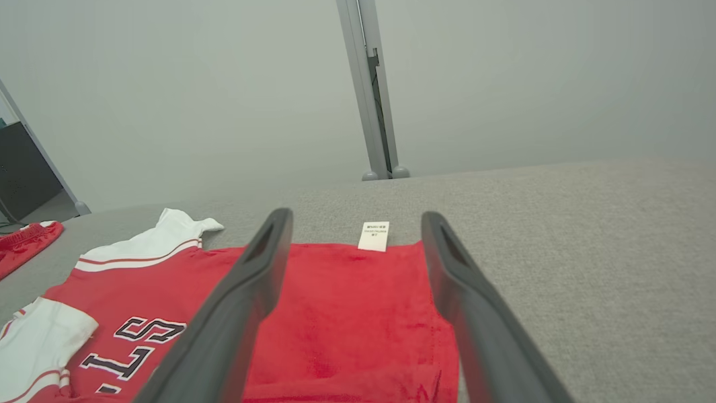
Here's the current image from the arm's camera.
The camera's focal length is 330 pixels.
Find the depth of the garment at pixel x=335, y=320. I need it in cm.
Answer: 24.0
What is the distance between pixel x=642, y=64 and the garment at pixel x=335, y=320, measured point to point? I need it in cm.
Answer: 68.0
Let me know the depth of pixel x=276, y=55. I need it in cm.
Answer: 66.8
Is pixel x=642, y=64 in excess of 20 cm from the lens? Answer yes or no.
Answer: Yes.
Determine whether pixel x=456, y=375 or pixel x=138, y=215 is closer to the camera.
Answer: pixel x=456, y=375
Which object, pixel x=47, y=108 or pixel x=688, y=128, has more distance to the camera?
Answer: pixel x=47, y=108
